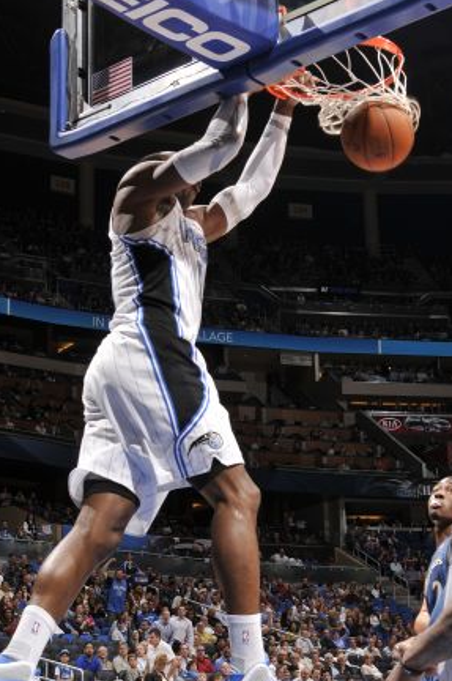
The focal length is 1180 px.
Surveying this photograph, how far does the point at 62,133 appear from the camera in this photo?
14.9 feet

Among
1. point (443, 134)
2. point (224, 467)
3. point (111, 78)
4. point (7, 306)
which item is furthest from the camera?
point (443, 134)

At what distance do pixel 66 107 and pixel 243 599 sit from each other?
2.03 m

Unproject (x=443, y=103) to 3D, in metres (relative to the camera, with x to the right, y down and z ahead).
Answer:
(5.44, -5.94, 29.40)

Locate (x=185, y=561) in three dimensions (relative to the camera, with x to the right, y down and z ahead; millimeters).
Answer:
(-722, 3902, 20744)

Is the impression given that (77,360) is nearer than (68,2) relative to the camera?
No

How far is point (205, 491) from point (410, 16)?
5.40 ft

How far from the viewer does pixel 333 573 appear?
77.1 feet

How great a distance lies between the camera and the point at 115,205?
4.02 metres

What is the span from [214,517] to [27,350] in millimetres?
23837

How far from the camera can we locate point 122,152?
101 ft

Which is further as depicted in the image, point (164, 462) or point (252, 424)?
point (252, 424)

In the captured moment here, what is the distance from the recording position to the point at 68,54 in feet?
15.2

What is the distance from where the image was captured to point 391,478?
27868mm

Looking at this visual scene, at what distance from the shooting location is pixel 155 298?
13.1 feet

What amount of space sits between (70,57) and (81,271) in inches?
929

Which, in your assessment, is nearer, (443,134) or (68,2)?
(68,2)

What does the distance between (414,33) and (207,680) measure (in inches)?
656

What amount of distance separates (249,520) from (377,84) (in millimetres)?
2415

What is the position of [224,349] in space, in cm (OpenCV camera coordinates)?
(-4, 23, 3101)

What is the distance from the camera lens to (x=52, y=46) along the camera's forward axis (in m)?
4.67

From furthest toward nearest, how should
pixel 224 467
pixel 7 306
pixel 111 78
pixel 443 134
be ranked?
pixel 443 134, pixel 7 306, pixel 111 78, pixel 224 467

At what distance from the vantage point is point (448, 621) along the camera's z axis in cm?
276
